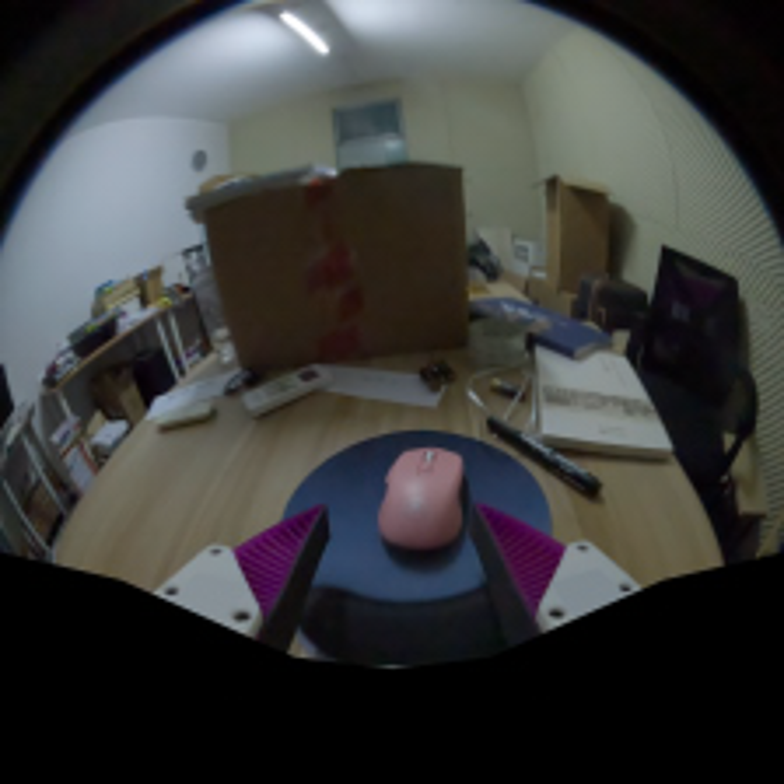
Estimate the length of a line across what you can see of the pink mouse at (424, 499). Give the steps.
True size ≈ 5.7 cm
Opposite edges: (383, 497), (460, 502)
Apparent size = √((460 − 383)² + (502 − 497)²) = 77 px
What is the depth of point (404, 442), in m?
0.318
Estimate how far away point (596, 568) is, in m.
0.072
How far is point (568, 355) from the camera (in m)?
0.419
